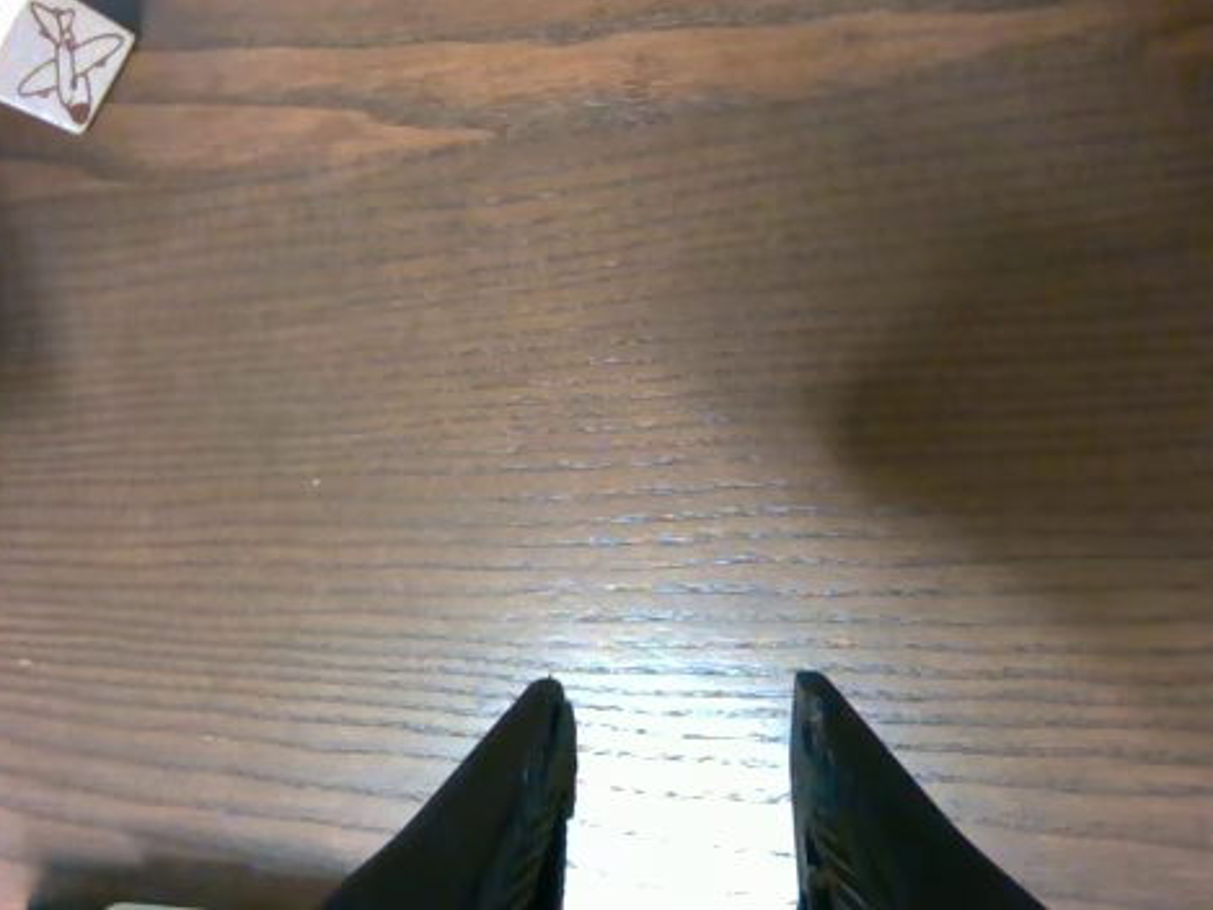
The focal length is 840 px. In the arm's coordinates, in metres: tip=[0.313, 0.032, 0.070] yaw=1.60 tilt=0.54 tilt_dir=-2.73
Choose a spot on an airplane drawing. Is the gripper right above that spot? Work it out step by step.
Airplane drawing: at (60, 73)
Going straight down, the gripper lands at: (754, 637)
Error right in the image ≈ -0.167 m
Error up in the image ≈ 0.133 m
Image right, in the arm's axes = (cos(yaw), sin(yaw)) = (cos(1.60), sin(1.60)) = (-0.029, 1.000)
Image up, in the arm's axes = (-sin(yaw), cos(yaw)) = (-1.000, -0.029)
Move = error right × image right + error up × image up = -0.167 × (-0.029, 1.000) + 0.133 × (-1.000, -0.029) = (-0.128, -0.171) m
New position = tip + move = (0.313, 0.032) + (-0.128, -0.171) = (0.185, -0.139) m
Length of the move = √((-0.128)² + (-0.171)²) = 0.214 m
Lined up (within 0.02 m)? 0.214 ≥ 0.02, so no
